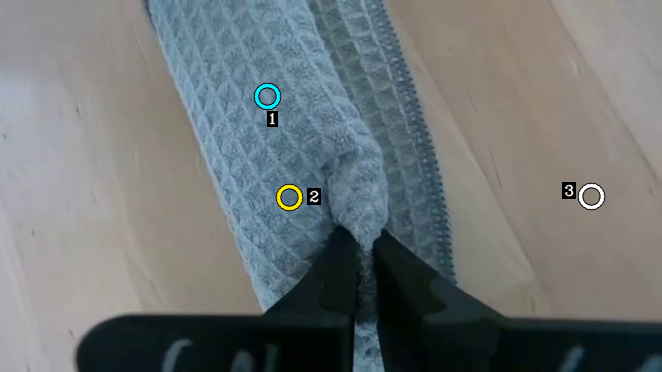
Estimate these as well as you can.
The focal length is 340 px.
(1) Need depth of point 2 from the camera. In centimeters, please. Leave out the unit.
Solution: 9.9
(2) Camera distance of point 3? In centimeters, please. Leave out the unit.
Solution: 11.4
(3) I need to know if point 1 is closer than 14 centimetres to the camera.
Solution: yep
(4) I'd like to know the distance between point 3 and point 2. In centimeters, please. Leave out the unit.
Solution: 10.3
